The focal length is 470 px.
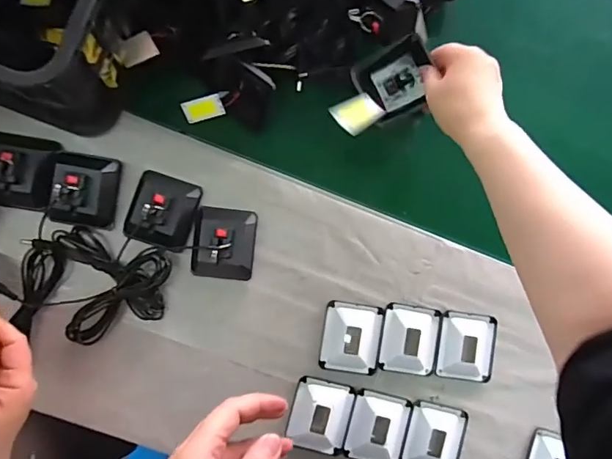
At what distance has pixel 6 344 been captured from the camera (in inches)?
15.99

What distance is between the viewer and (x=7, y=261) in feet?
1.74

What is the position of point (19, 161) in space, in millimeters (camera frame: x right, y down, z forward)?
(-297, -69, 525)

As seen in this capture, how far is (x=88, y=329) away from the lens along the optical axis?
528 millimetres

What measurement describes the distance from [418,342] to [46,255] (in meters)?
0.42

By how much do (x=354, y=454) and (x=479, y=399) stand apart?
16.4 cm

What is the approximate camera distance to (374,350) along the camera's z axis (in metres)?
0.54

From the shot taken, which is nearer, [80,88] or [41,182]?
[80,88]

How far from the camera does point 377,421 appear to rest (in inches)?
20.79

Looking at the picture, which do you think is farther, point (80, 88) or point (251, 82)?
point (251, 82)

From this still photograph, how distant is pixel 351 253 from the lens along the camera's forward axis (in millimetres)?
560

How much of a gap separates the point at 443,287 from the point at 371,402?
162mm

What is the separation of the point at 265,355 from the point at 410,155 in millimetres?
339

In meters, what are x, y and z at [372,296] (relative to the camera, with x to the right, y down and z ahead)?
(0.080, 0.080, 0.552)

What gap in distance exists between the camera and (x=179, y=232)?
53.6 centimetres

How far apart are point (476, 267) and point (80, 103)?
47.1 cm

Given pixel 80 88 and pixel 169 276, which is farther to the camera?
pixel 169 276

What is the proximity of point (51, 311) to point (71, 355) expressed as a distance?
5.5 cm

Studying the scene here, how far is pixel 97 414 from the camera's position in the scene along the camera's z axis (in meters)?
0.52

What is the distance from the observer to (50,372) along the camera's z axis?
0.52 meters

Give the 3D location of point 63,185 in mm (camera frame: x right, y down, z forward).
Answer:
(-244, -43, 506)
